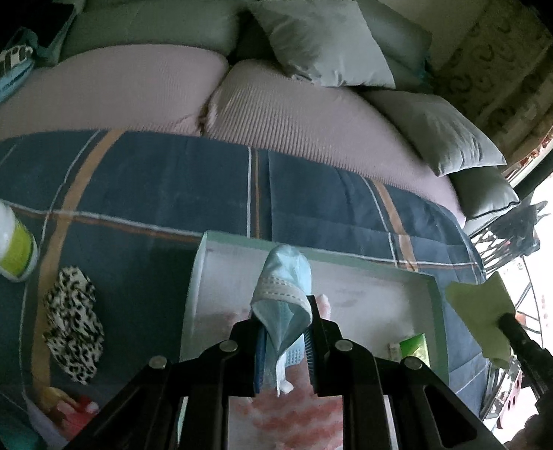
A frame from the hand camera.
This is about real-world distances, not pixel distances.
- Based on this photo, what's the distance between point (227, 265) and point (346, 278)?
- Approximately 5 inches.
- For my depth test, please say which of point (399, 348) and point (257, 302) is the farther object.
- Point (399, 348).
- I'm wondering how far point (257, 302) is from point (253, 164).
- Approximately 9 inches.
- depth from camera for point (253, 164)
- Approximately 11 inches.
- Please report the distance between the lens and point (328, 352).
- Approximately 3 inches.
- Is the separation between point (373, 176) and the camera under 9.3 inches?
- No.
- How far from the camera would you say point (227, 265) is?
- Approximately 8 inches.
